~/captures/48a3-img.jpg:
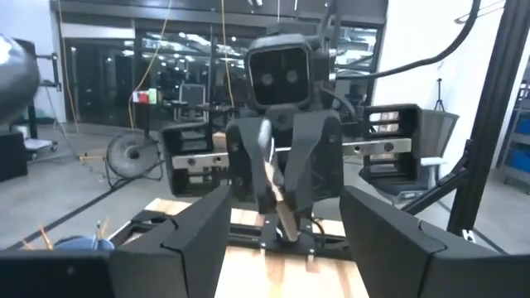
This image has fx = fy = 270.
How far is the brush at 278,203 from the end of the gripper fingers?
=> approx. 0.022 m
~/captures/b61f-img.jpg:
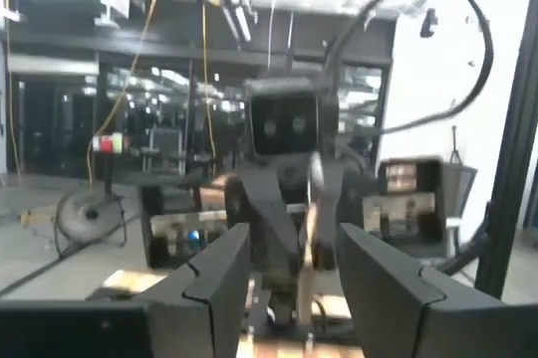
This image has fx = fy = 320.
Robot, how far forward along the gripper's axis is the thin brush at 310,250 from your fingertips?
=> approx. 0.013 m
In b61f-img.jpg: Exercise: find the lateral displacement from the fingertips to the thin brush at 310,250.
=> right by 0.006 m
